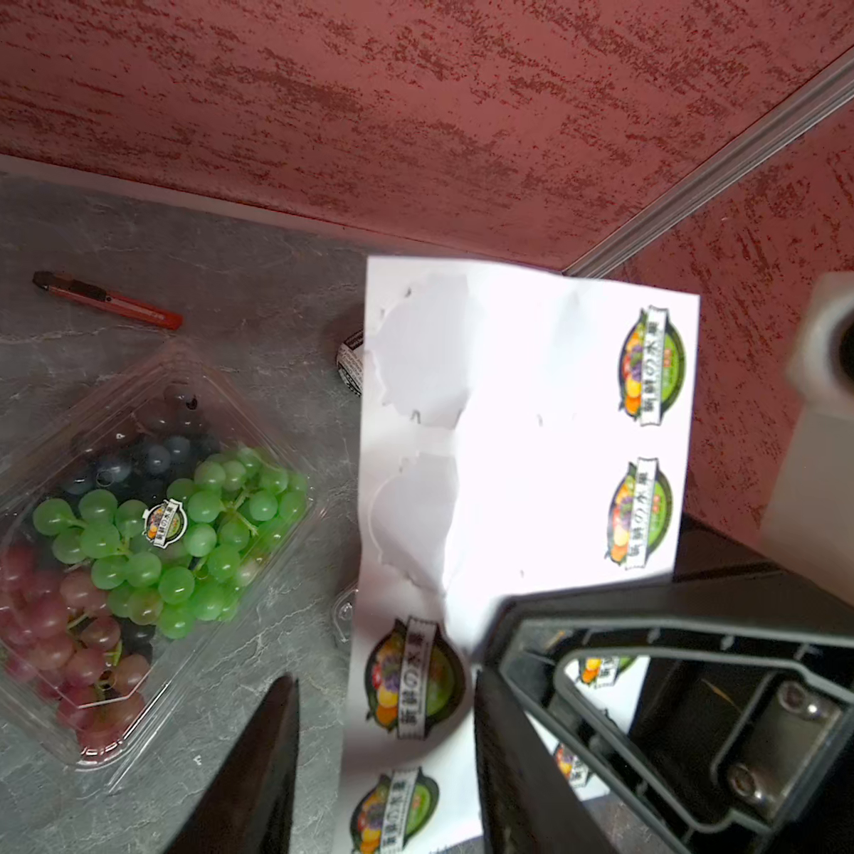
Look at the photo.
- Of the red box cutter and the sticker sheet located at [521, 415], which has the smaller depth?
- The sticker sheet.
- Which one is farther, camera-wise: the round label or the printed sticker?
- The round label.
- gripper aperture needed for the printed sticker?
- 2.0 cm.
